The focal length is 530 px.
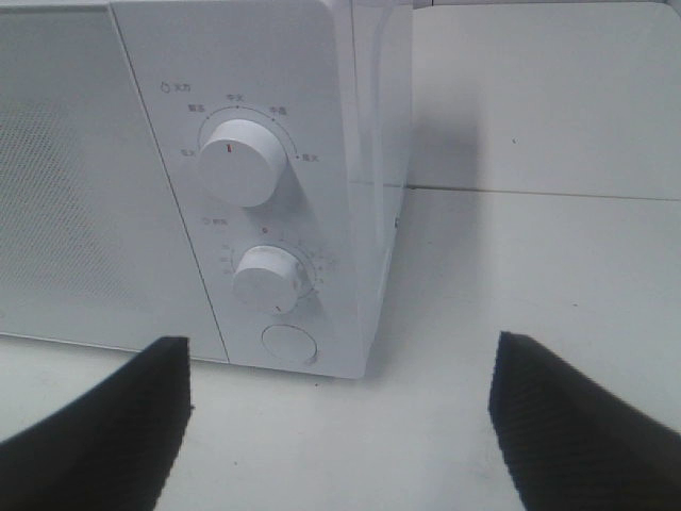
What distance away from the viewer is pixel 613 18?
87.8 cm

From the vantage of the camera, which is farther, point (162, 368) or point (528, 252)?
point (528, 252)

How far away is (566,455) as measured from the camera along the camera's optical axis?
0.088 metres

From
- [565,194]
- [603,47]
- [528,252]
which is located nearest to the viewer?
[528,252]

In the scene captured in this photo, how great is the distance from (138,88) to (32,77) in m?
0.053

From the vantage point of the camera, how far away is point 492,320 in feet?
1.303

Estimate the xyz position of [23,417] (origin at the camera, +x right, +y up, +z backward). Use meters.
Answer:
(-0.212, -0.123, -0.360)

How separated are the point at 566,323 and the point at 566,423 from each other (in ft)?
1.082

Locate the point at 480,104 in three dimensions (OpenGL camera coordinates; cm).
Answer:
(17.6, 16.4, -67.1)

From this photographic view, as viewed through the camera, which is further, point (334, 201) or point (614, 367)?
point (614, 367)

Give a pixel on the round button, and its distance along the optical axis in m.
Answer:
(288, 345), 0.334 m

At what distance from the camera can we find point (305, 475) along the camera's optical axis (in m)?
0.314

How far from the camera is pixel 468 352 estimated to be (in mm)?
375

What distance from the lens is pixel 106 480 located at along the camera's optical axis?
0.264 ft

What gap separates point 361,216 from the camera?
0.941 feet

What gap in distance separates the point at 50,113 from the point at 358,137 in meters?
0.149

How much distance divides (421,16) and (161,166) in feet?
2.653

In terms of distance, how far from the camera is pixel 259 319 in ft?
1.066
